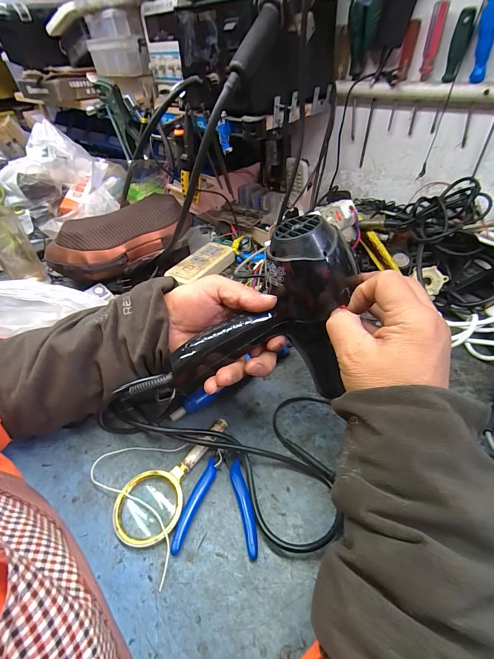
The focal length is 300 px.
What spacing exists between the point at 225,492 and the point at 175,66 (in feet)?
2.586

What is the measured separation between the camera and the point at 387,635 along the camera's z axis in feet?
0.505

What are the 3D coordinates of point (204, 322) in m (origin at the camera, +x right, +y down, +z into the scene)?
(-0.042, -0.007, 0.299)

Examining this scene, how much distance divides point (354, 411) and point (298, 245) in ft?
0.459

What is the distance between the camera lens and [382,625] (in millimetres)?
157

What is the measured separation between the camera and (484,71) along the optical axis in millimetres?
472

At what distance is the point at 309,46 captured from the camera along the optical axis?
18.87 inches

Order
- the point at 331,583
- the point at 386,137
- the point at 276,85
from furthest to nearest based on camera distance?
the point at 386,137, the point at 276,85, the point at 331,583

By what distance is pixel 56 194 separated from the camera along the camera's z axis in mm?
730

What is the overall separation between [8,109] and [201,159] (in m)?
1.532

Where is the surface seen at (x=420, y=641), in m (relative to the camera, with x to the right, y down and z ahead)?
(0.086, 0.154, 0.147)

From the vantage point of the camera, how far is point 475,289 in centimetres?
54.8

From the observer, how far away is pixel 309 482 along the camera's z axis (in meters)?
0.327

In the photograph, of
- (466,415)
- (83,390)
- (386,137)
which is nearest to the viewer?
(466,415)

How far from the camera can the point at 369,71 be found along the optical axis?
1.846ft

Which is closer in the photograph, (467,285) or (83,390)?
(83,390)

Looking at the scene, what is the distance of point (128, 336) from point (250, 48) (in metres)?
0.407

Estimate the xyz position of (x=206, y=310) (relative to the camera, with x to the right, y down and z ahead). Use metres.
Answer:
(-0.039, -0.019, 0.291)

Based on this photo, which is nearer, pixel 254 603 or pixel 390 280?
pixel 390 280

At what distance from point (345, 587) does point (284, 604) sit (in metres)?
0.121

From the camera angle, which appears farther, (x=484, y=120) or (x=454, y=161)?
(x=454, y=161)

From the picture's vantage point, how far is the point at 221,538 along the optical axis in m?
0.294

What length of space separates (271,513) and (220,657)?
0.363 feet
